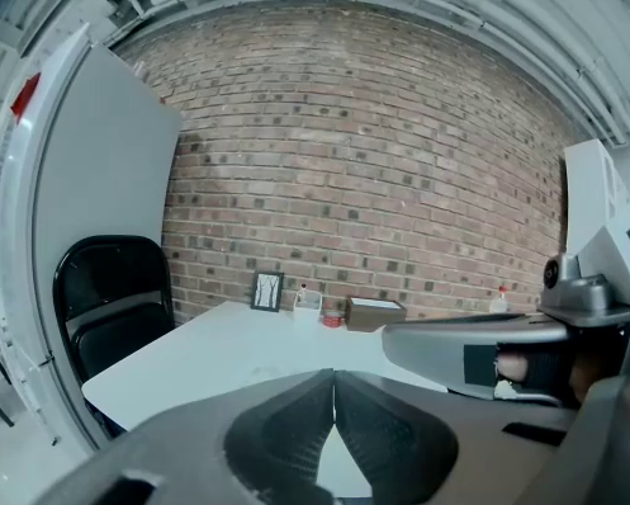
Estimate depth: the spot at (228,211). I need it in centimetres. No need to be exact.
Answer: 74
How much distance separates the camera from the spot at (412,133) in centimetres? No need to be exact.
Answer: 69
The spot at (325,269) or the spot at (292,341): which one is farther away from the camera?
Answer: spot at (325,269)
The spot at (228,211) from the spot at (344,163), distance in centimetres? No need to be exact.
Answer: 48
Under 100 centimetres from the camera, the spot at (344,163)?
Answer: yep
what is distance of the spot at (416,251) to the camera
I need it in centimetres. No need to be exact.
Answer: 70
Could you check if the spot at (326,202) is closer to the camera than 30 centimetres?
Answer: nope
